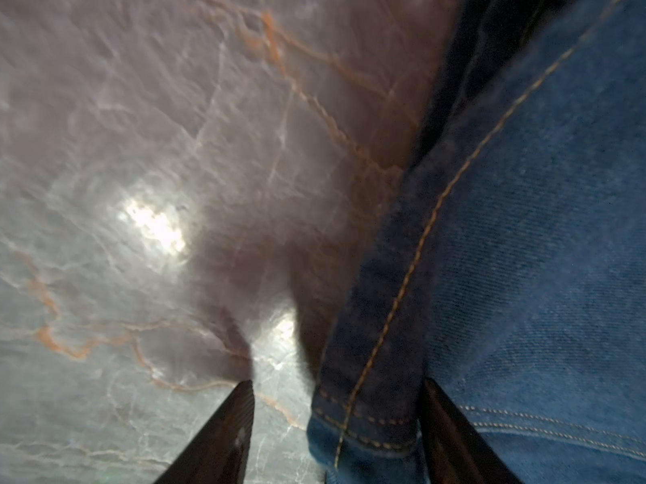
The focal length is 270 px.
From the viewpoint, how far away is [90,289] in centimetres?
8.2

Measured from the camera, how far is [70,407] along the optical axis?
94mm

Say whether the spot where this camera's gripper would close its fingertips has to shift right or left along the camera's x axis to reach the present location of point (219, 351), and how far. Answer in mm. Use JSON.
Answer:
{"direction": "left", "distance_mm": 41}

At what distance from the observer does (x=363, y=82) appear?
0.250 ft

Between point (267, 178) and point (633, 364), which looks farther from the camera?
point (633, 364)

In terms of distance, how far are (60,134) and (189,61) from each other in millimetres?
35

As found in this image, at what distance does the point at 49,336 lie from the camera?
3.32 inches

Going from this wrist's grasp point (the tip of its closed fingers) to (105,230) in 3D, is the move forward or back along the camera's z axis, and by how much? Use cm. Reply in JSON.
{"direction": "back", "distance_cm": 1.8}

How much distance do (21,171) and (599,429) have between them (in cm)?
22.6

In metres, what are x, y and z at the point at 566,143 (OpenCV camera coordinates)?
(0.066, -0.025, 0.070)

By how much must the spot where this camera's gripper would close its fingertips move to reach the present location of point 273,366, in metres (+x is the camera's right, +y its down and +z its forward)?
(-0.023, -0.006, 0.008)

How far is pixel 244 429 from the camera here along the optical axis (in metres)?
0.086

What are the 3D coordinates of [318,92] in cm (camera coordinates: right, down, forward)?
(-0.1, -3.9, 7.5)

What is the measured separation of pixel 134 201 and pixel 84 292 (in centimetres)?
3.0

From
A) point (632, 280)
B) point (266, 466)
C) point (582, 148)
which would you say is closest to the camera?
point (582, 148)

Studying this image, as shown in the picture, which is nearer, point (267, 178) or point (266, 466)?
point (267, 178)

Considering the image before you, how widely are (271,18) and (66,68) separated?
4.8 cm

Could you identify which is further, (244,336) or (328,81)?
(244,336)

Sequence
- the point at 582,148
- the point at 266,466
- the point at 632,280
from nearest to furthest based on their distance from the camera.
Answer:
the point at 582,148 < the point at 632,280 < the point at 266,466

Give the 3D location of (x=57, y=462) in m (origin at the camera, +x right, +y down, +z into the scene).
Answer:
(-0.093, 0.073, 0.100)

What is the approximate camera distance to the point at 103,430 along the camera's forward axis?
3.90 inches

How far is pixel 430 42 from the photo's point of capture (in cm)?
7.6

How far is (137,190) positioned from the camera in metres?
0.075

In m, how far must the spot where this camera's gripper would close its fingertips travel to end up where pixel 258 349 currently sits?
0.031

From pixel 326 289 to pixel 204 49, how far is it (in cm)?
7.3

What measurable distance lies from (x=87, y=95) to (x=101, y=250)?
0.037 m

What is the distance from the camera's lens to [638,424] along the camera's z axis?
11.8cm
